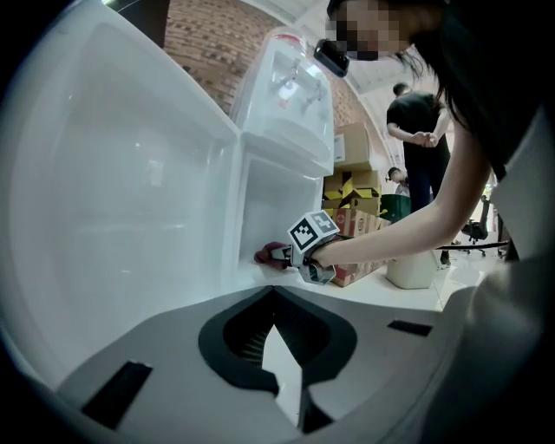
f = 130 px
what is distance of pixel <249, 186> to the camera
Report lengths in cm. ~43.6 centimeters.
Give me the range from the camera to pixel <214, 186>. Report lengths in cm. ~20.3 centimeters.
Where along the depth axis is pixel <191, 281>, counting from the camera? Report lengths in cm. ~18.6 centimeters.
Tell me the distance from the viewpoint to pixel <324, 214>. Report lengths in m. ~0.284 meters.
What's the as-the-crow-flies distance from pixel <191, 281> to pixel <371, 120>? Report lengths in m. ~3.977 meters.
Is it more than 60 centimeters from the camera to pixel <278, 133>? No.
